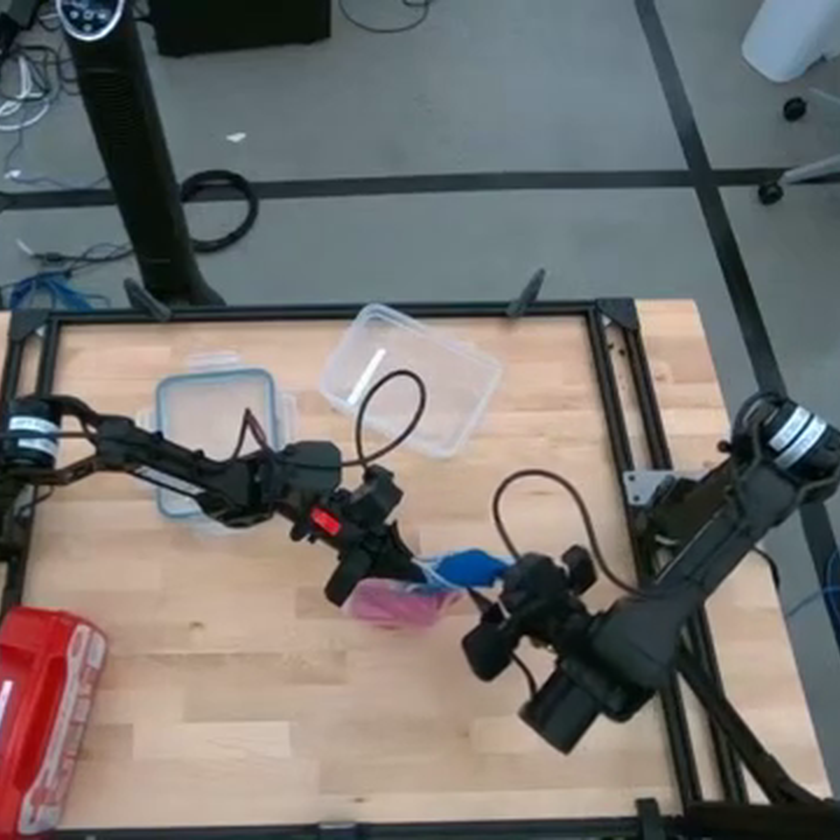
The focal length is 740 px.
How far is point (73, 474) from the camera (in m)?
0.723
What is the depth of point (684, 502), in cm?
87.8
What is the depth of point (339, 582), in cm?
80.8
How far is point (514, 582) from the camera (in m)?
0.767
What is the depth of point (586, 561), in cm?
83.2
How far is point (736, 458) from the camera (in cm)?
68.0
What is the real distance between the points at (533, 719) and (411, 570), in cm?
21.5
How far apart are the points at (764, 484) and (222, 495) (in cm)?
52.6
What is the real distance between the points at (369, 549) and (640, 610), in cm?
29.7
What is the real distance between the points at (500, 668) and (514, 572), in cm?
11.3
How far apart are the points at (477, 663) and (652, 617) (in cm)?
20.4
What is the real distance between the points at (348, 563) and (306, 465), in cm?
11.5
